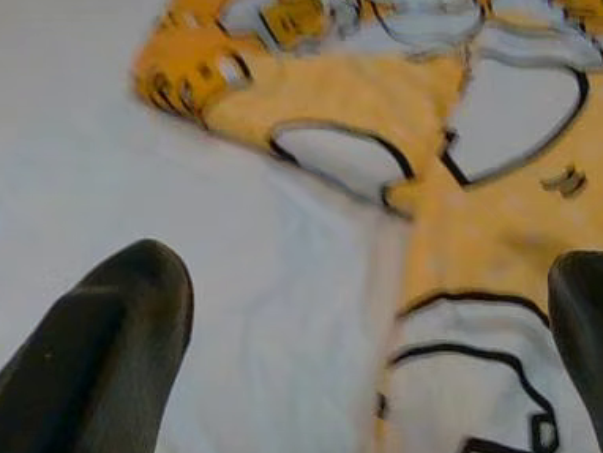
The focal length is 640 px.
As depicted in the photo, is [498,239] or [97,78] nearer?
[498,239]

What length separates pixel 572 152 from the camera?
33.2 cm

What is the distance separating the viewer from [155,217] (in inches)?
16.02

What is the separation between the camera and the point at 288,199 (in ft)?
1.363

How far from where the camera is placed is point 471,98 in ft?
1.276

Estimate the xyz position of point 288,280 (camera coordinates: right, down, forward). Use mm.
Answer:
(-7, 30, 358)

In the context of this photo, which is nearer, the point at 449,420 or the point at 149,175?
the point at 449,420

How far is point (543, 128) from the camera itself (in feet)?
1.147

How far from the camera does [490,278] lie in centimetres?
30.8

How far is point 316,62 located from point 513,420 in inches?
13.55

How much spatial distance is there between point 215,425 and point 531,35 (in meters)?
0.319

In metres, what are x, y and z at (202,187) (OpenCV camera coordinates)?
(-0.066, -0.026, 0.432)

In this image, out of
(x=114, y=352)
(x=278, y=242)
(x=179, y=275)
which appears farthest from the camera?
(x=278, y=242)

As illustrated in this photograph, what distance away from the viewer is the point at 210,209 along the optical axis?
41.2 cm

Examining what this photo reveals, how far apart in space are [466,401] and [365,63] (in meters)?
0.315

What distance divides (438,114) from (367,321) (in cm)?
15.9

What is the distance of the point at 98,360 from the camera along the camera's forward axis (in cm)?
6.8

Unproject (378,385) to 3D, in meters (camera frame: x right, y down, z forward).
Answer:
(0.036, 0.074, 0.299)

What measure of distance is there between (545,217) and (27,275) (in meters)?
0.284

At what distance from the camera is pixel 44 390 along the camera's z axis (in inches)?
2.52

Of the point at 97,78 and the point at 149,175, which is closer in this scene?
the point at 149,175

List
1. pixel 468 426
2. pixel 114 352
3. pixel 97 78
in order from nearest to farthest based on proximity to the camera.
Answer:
pixel 114 352 → pixel 468 426 → pixel 97 78

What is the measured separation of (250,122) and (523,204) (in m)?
0.218
